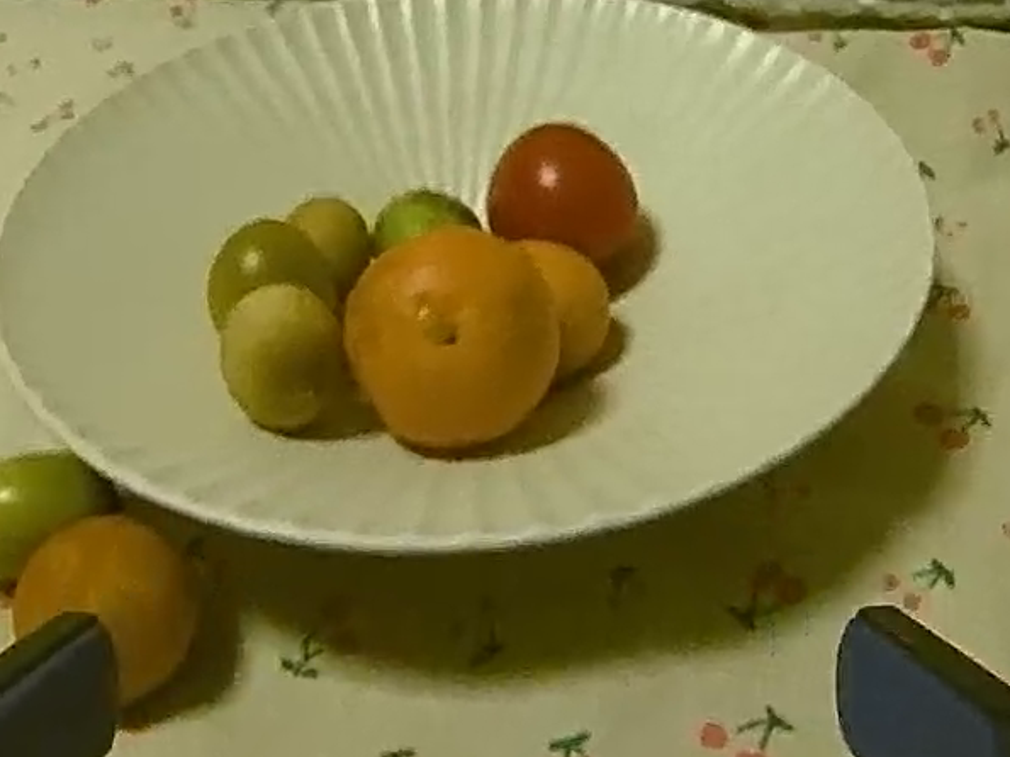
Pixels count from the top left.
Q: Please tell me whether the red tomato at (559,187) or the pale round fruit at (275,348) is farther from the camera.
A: Probably the red tomato.
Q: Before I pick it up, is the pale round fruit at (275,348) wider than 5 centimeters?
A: No
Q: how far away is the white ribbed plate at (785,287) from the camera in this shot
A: That's 27.6 centimeters.
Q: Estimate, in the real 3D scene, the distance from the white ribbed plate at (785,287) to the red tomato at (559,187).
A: Somewhere around 5.7 centimeters.
